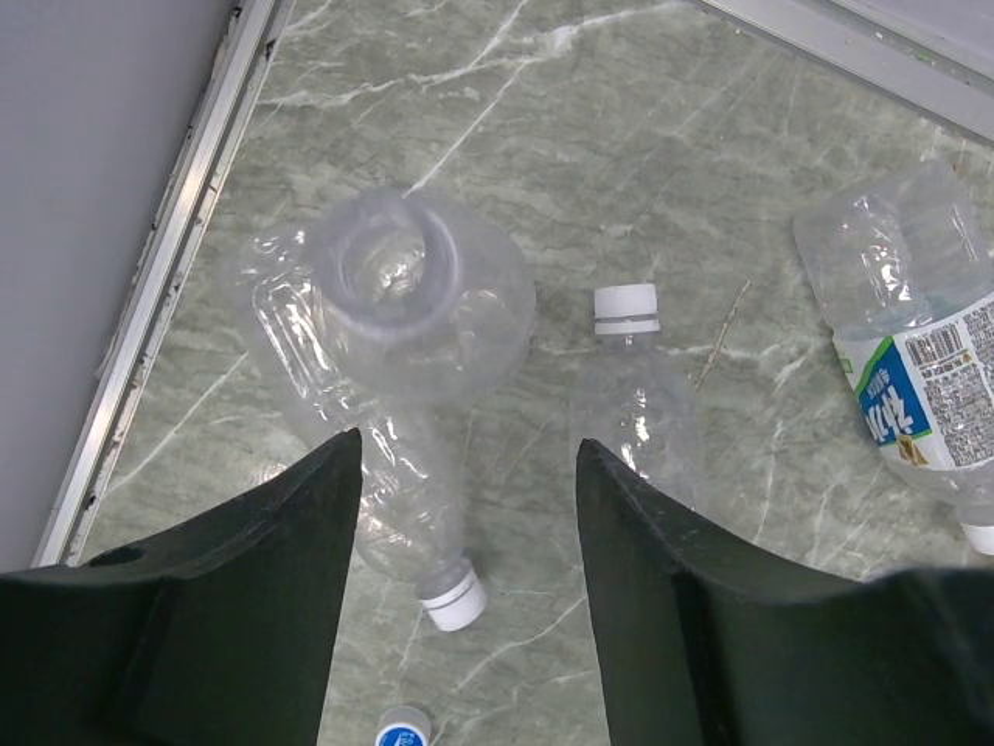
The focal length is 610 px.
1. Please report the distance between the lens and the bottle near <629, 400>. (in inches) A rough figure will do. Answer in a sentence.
From the look of it, the bottle near <629, 400> is 12 inches from the camera.
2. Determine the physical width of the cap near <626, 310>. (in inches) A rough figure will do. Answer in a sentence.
The span of the cap near <626, 310> from edge to edge is 1 inch.
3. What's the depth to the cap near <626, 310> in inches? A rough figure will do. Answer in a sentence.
The camera is separated from the cap near <626, 310> by 11 inches.
